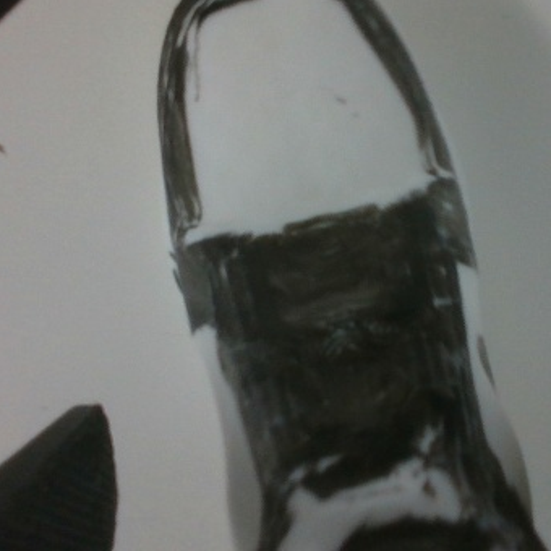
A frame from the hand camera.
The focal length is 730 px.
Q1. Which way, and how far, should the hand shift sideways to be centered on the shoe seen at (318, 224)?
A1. 0.5 cm left

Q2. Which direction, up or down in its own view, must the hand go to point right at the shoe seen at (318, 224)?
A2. Up

